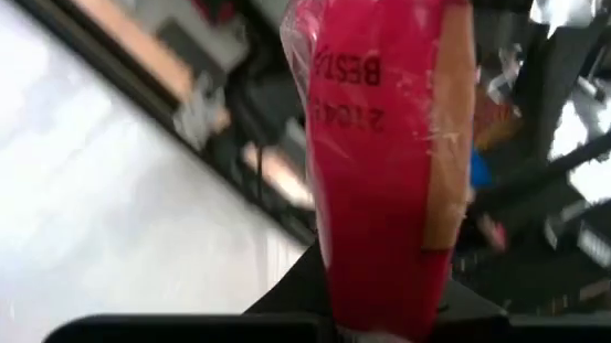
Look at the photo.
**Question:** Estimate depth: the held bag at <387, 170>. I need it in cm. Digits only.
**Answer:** 5.7

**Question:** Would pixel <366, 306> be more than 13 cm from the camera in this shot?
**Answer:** No.

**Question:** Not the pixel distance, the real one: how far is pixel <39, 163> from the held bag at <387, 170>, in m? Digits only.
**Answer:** 0.395

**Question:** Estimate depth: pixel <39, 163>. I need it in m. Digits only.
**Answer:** 0.348

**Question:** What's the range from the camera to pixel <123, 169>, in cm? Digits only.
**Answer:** 42.4

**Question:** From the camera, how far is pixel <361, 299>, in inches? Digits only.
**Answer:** 2.4

